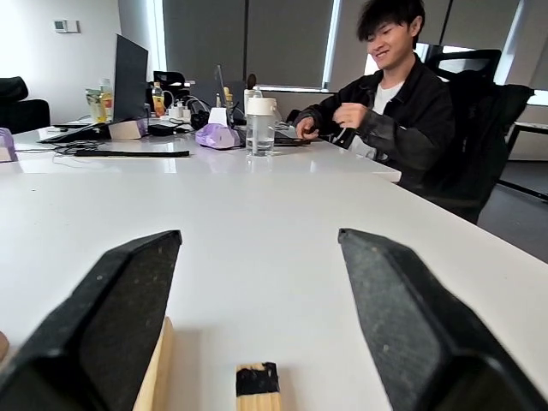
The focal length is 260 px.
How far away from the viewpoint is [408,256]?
6.8 cm

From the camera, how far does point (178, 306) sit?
0.208m

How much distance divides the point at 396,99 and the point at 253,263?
84.0cm

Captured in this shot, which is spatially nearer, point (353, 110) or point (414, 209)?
point (414, 209)

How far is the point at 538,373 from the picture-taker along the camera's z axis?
0.158 meters

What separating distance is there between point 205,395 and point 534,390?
149 millimetres

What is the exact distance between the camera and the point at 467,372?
4.8cm

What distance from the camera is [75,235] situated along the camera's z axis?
0.300 meters

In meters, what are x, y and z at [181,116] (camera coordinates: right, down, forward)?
(-0.430, -0.509, 1.274)

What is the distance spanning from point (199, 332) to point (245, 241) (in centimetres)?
13.3

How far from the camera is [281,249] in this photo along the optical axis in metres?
0.291

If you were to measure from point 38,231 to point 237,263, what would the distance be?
0.241 m

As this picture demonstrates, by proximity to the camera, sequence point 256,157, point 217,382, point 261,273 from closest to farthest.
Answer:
point 217,382 → point 261,273 → point 256,157

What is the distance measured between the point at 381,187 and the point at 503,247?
0.736ft

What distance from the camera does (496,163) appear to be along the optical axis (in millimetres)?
835

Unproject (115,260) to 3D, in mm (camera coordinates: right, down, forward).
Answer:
(-40, 10, 67)

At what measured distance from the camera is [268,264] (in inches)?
10.41

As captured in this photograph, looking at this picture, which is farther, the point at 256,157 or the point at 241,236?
the point at 256,157

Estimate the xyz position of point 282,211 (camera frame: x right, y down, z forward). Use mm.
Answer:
(20, -12, 385)

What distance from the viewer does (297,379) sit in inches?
6.18

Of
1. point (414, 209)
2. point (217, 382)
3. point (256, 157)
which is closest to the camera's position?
point (217, 382)

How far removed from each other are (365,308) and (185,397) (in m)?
0.123

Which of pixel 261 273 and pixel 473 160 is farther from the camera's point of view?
pixel 473 160
